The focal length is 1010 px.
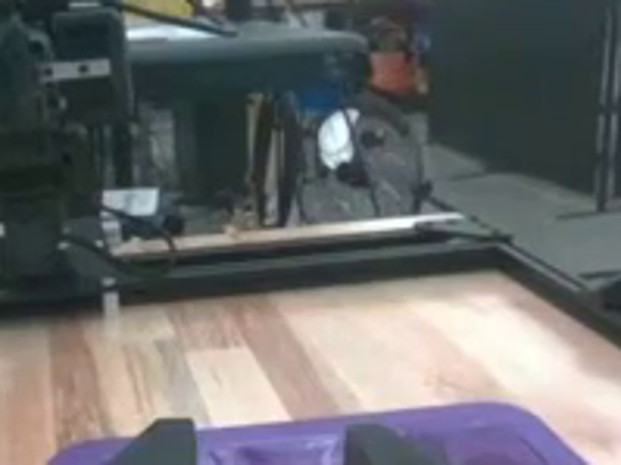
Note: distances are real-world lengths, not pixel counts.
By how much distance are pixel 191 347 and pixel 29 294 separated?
0.141m

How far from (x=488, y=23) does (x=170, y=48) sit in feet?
12.322

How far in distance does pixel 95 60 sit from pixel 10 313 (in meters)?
0.245

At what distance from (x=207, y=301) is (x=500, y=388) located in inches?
9.68

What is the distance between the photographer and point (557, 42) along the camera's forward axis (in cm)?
446.7

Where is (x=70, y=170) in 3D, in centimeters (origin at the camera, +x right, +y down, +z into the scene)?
(-17.5, -4.5, 72.0)

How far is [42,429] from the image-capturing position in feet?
1.821

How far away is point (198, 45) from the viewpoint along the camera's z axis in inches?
50.49

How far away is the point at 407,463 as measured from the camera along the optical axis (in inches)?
3.70

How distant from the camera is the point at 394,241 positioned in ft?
2.844

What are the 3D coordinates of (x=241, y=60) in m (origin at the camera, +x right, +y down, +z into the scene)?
(-0.089, -0.211, 1.264)

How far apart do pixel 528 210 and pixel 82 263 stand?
12.301 ft

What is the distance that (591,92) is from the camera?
170.72 inches

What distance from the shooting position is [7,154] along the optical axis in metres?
0.693

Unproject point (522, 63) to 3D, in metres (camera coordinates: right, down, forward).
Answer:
(0.911, -0.735, 4.653)

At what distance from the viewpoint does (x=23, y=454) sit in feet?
1.725

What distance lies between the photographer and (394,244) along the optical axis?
0.867 m

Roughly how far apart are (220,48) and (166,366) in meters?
0.691
